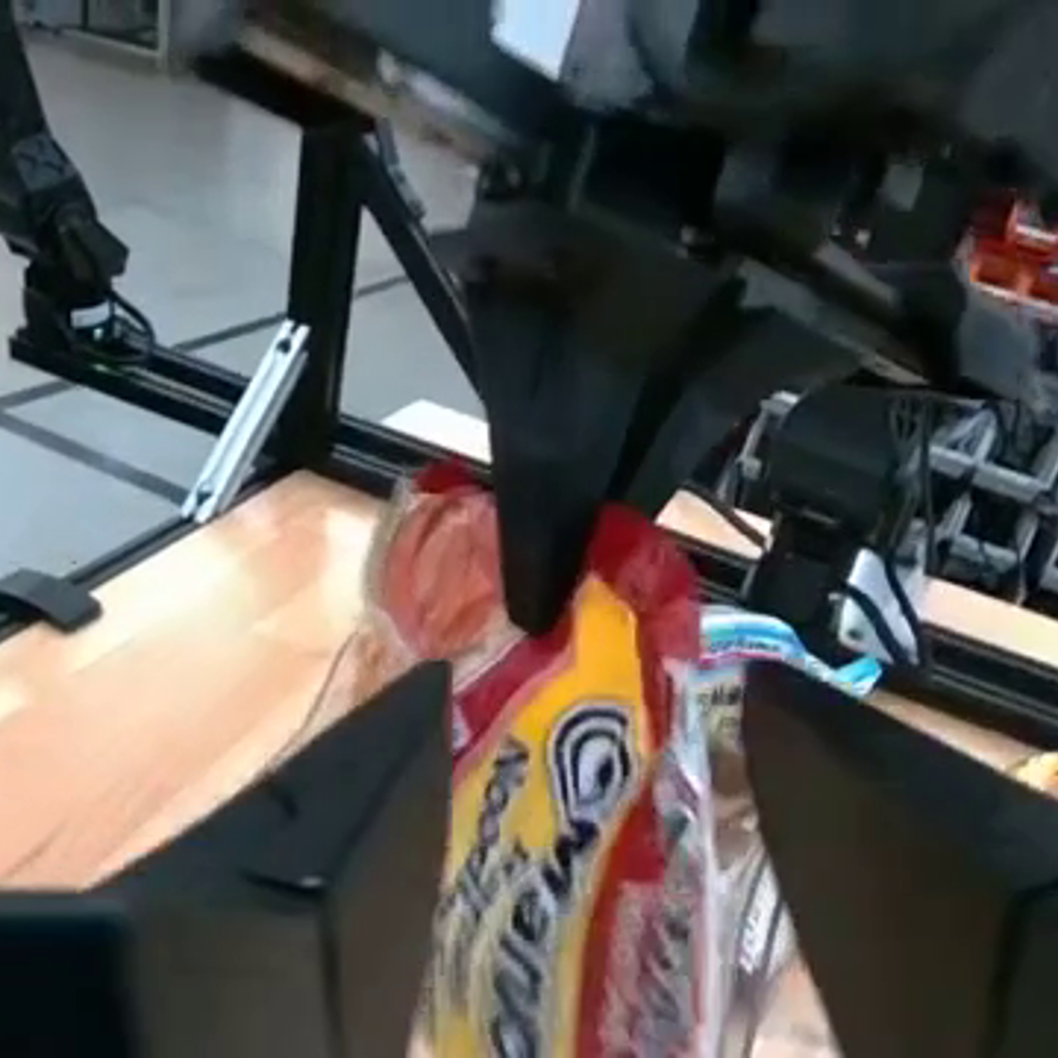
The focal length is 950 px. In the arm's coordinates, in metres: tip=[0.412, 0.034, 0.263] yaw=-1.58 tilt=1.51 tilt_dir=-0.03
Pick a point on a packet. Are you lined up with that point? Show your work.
Packet: at (574, 794)
Where the gripper would land if lowered straight down: (514, 964)
Offset right in the image ≈ 0.006 m
Offset up in the image ≈ 0.017 m
Image right, in the arm's axes = (cos(yaw), sin(yaw)) = (cos(-1.58), sin(-1.58)) = (-0.009, -1.000)
Image up, in the arm's axes = (-sin(yaw), cos(yaw)) = (1.000, -0.009)
Move = offset right * image right + offset up * image up = 0.006 * (-0.009, -1.000) + 0.017 * (1.000, -0.009) = (0.017, -0.006) m
Goal = tip + move = (0.412, 0.034) + (0.017, -0.006) = (0.429, 0.028) m
Distance to move = sqrt(0.017^2 + (-0.006)^2) = 0.018 m
Lined up (within 0.02 m)? 0.018 < 0.02, so yes
